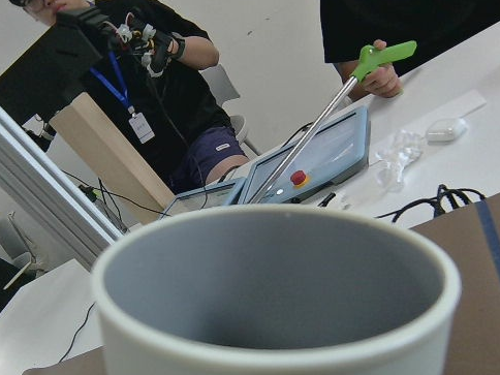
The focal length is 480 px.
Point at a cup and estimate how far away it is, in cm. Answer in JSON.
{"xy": [276, 335], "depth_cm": 15.8}
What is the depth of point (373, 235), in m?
0.134
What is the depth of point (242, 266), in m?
0.150
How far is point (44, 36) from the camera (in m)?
1.098
